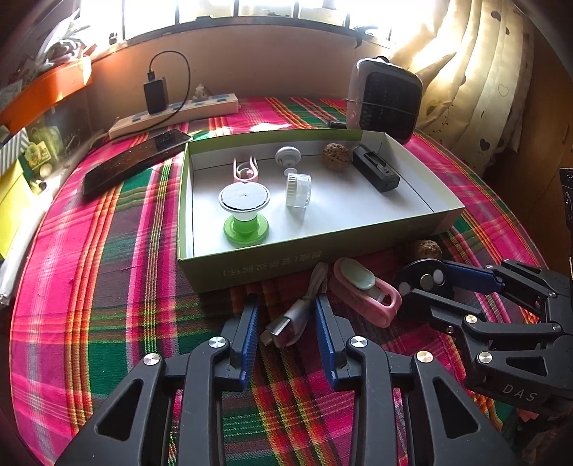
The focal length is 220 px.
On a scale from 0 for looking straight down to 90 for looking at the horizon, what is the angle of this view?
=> 42°
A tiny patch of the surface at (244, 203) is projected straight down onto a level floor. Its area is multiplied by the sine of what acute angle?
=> 89°
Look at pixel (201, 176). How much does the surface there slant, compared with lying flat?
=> 2°
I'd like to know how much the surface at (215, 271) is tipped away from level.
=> 89°
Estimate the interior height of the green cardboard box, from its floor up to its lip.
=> 1.4 inches
